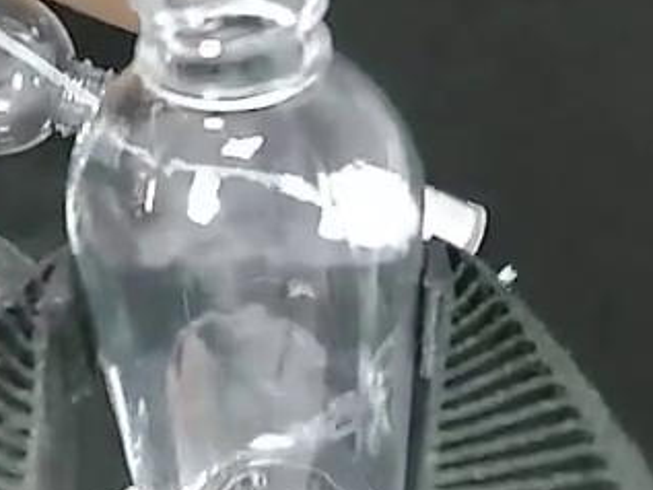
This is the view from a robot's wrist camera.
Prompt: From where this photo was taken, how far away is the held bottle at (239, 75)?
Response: approximately 10.4 centimetres

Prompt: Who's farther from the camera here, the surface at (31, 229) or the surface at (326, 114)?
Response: the surface at (31, 229)

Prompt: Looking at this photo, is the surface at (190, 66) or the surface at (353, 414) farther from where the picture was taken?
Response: the surface at (353, 414)

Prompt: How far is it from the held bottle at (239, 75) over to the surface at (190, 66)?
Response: approximately 0.6 centimetres

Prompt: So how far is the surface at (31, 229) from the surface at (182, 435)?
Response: approximately 13.6 centimetres

